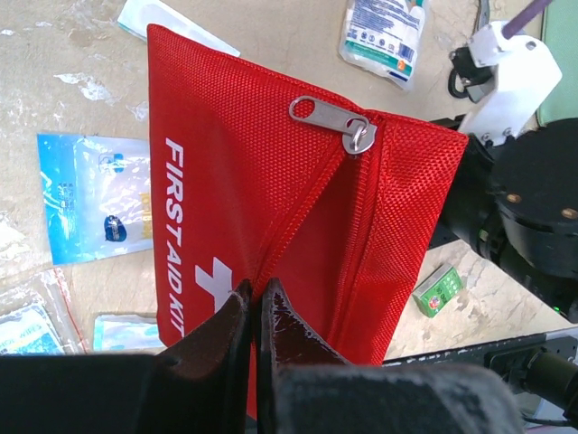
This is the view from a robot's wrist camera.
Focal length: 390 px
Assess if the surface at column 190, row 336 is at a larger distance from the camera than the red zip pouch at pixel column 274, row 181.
No

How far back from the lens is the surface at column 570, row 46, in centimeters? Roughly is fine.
Approx. 44 cm

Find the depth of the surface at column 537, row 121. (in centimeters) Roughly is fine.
Approx. 49 cm

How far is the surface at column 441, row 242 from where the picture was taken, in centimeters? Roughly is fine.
Approx. 31 cm

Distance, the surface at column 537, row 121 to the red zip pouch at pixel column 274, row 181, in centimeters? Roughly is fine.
Approx. 50 cm

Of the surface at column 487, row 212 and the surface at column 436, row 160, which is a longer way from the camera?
The surface at column 487, row 212

